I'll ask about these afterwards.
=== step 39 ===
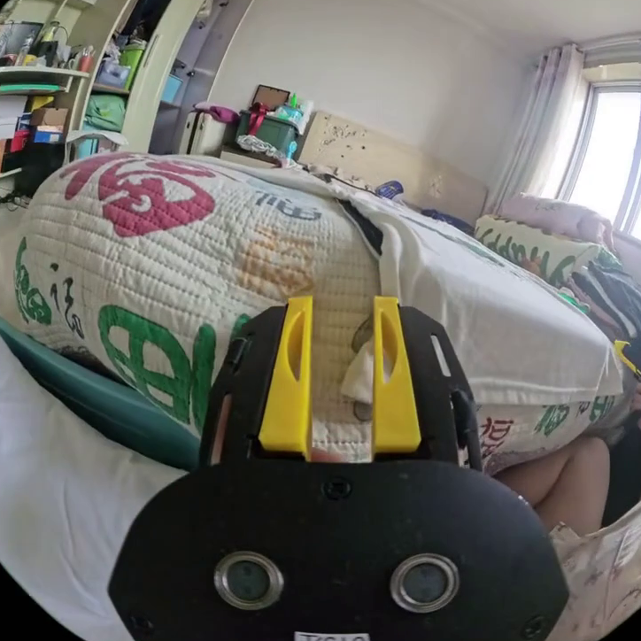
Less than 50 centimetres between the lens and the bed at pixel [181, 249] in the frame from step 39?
Yes
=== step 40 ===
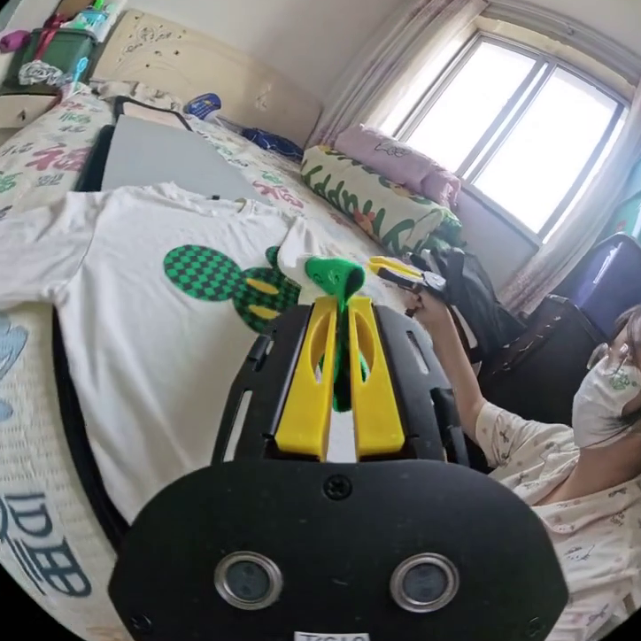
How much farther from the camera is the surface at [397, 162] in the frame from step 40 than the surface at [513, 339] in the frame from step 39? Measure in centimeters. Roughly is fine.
99
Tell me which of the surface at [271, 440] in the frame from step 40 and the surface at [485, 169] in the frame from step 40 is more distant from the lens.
surface at [485, 169] in the frame from step 40
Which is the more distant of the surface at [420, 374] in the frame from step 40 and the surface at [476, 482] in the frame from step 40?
surface at [420, 374] in the frame from step 40
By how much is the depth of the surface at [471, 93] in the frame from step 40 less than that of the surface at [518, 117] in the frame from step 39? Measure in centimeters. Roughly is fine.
28
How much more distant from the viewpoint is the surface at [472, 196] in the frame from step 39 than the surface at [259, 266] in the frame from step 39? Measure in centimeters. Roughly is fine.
232
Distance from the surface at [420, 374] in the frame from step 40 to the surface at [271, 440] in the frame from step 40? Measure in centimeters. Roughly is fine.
5
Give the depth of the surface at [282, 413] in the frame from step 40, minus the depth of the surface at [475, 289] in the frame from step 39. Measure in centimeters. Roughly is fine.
-17
